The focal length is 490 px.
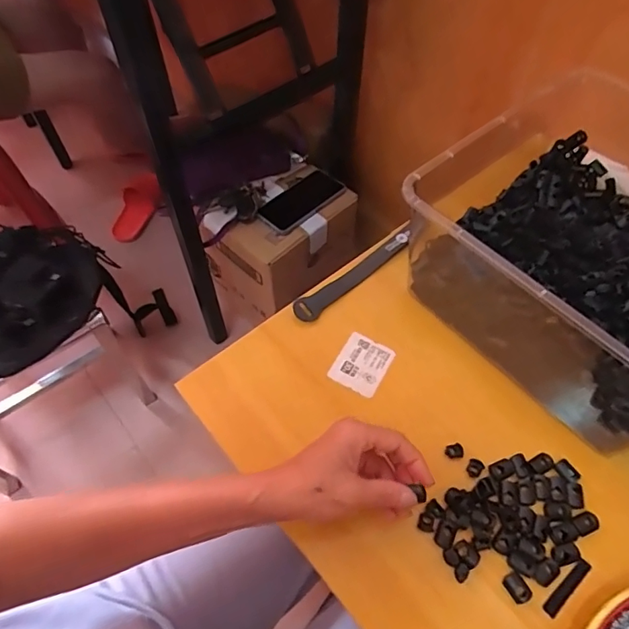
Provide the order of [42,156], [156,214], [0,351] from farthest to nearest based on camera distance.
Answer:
1. [42,156]
2. [156,214]
3. [0,351]

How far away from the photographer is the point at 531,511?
0.404 metres

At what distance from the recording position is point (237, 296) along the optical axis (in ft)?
3.489

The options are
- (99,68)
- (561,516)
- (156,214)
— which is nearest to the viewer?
(561,516)

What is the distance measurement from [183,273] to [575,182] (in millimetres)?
882

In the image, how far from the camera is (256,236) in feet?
2.779

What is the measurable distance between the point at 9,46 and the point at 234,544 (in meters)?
0.961

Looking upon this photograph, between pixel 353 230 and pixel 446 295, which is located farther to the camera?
pixel 353 230

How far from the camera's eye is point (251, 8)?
82.0 centimetres

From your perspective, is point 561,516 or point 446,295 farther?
point 446,295

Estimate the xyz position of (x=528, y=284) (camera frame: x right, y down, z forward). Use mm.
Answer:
(158, -22, 359)

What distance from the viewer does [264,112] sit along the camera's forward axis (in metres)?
0.762

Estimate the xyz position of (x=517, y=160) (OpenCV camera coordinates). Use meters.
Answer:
(0.267, -0.203, 0.644)

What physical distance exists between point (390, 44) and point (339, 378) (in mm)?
604

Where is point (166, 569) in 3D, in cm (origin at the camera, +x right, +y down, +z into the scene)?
(-13.5, 23.4, 44.4)

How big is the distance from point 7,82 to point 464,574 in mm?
1030

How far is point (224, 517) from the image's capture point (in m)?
0.336

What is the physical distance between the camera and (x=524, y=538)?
1.289ft

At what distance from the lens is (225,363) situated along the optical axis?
47.7cm

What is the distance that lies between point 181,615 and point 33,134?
1481 millimetres

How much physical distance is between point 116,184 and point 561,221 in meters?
1.323

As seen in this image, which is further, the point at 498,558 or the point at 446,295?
the point at 446,295

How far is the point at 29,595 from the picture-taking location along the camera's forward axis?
32.7 cm
